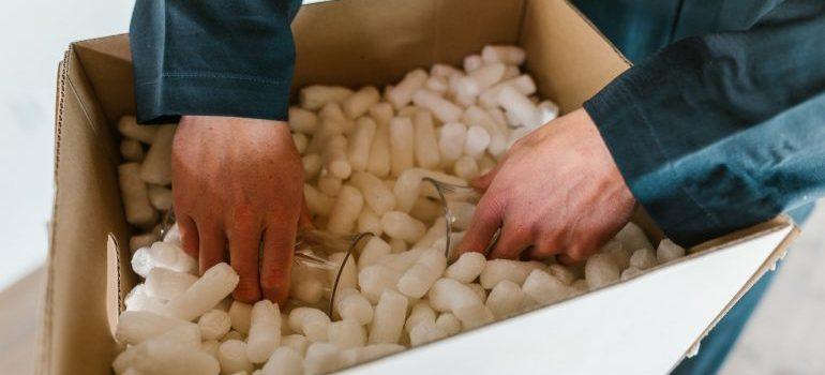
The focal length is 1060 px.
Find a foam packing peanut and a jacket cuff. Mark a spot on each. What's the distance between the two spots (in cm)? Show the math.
Foam packing peanut: pixel (144, 326), depth ≈ 85.8 cm
Jacket cuff: pixel (211, 98), depth ≈ 94.2 cm
Gap in the image plane ≈ 19.5 cm
Depth gap = 94.2 − 85.8 = 8.4 cm
Straight-line distance = √(gap in the image plane² + depth gap²) = √(19.5² + 8.4²) = 21.2 cm
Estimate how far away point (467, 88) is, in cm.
118.2
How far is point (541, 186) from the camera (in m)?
0.91
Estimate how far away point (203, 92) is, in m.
0.94
